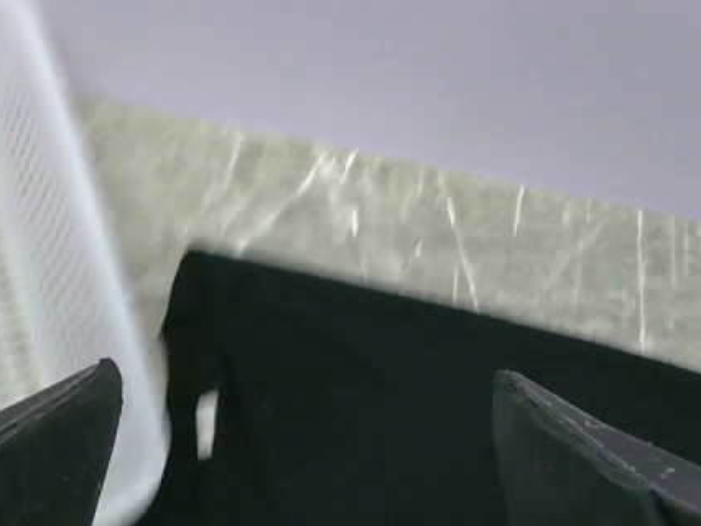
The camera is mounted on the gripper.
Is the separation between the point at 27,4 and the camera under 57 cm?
Yes
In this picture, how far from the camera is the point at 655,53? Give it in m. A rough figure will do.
0.50 m
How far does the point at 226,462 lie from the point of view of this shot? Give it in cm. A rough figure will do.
41 cm
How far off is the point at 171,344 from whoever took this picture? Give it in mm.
438 mm
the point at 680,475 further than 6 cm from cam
Yes
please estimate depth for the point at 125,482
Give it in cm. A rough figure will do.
30 cm
